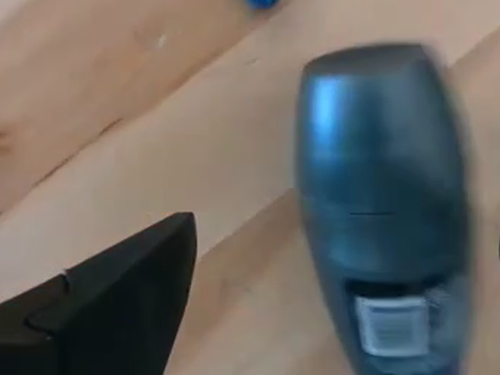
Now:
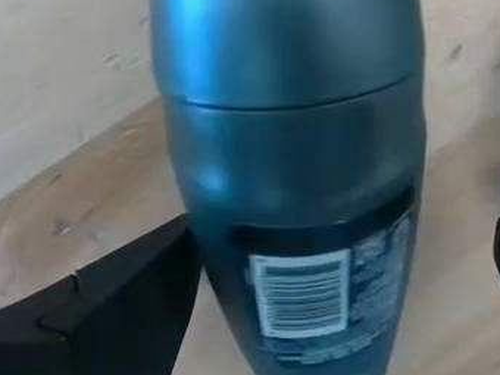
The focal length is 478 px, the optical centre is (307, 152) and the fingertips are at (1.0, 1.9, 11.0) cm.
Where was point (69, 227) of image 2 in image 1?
[232, 283]
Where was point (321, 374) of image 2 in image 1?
out of view
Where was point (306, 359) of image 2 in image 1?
[400, 373]
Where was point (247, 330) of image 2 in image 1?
[355, 349]
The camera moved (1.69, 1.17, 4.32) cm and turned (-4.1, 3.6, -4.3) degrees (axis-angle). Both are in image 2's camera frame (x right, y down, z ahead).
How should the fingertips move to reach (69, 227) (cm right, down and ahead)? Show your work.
Same point in image 1: (232, 283)
Lens distortion: small
Without the rotation = (232, 283) rotated by (4.1, -3.6, 4.3) degrees = (194, 241)
Shift in x = 194 - 69 = 125 px
Pixels from centre = 194 - 307 = -113 px
Depth = (focal length · move right - pixels from centre · move ahead) / shift = (478 · 1.69 - (-113) · 4.32) / 125 = (807.82 - (-488.16)) / 125 = 1295.98 / 125 = 10.4 cm
Right of the camera = (x - centre x) · depth / focal length = (69 - 307) · 10.4 / 478 = -5.2 cm
Down from the camera = (y - centre y) · depth / focal length = (227 - 152) · 10.4 / 478 = 1.6 cm
Offset = (right, down, depth) - fingertips = (-5.2, 1.6, 10.4) - (1.0, 1.9, 11.0) = (-6.2, -0.3, -0.6) cm
Between the fingers? no
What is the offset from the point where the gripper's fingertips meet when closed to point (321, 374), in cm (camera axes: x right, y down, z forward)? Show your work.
Same point in image 1: out of view, so can't triangulate
Estimated depth ≈ 9.5 cm
Right of the camera = (x - centre x) · depth / focal length = (321 - 307) · 9.5 / 478 = 0.3 cm
Down from the camera = (y - centre y) · depth / focal length = (374 - 152) · 9.5 / 478 = 4.4 cm
Offset = (right, down, depth) - fingertips = (0.3, 4.4, 9.5) - (1.0, 1.9, 11.0) = (-0.7, 2.5, -1.5) cm
Between the fingers? no
